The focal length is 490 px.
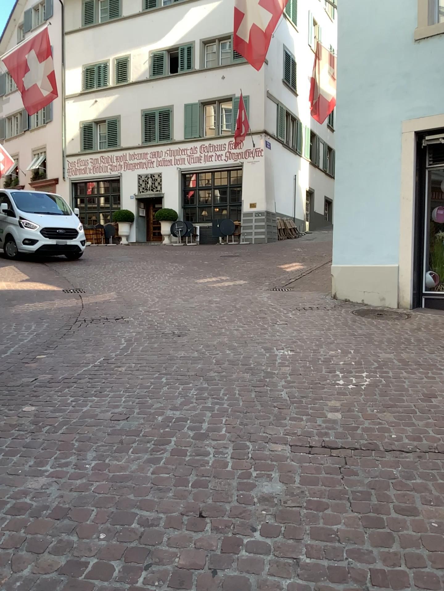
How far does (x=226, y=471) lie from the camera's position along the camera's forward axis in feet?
8.37

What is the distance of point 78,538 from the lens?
81.3 inches

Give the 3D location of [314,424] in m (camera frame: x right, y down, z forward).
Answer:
(0.57, 0.82, 3.06)

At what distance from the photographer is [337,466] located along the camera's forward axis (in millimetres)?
2559

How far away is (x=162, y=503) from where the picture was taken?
7.49 ft

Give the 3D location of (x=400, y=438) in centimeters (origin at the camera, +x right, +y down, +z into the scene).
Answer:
(102, 83, 283)

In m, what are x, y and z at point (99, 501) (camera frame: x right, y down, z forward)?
(-0.58, 0.98, 2.32)

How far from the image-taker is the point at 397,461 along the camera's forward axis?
2.58 metres

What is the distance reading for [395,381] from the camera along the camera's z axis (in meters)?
3.80

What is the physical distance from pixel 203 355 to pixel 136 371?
70cm

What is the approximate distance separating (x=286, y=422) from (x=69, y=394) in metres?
1.67

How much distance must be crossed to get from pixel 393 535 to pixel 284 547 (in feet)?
1.49

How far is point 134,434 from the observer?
3018 mm

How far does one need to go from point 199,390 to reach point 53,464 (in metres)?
1.31

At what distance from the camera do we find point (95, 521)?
2.17m

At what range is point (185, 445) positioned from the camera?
2.85 m
